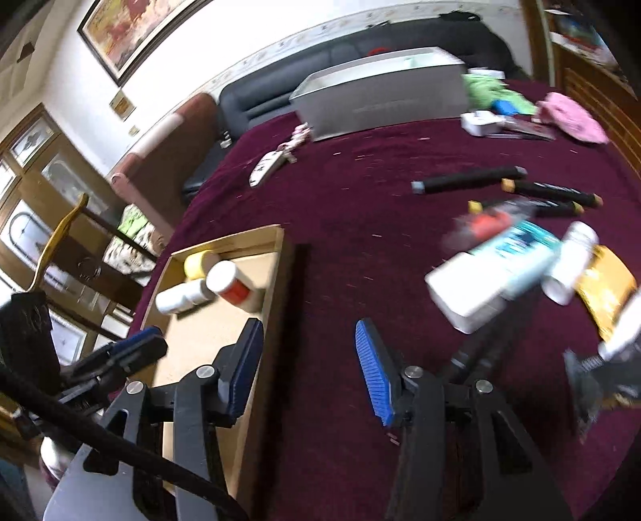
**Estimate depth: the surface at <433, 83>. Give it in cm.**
Close to 26.2 cm.

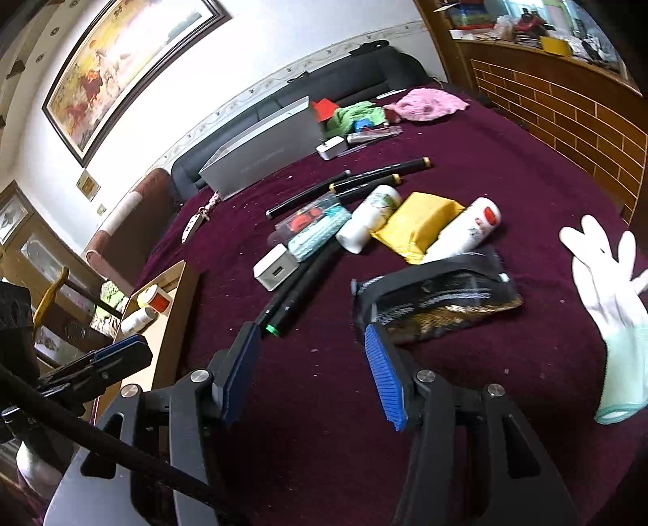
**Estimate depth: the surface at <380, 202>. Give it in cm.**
Close to 24.6 cm.

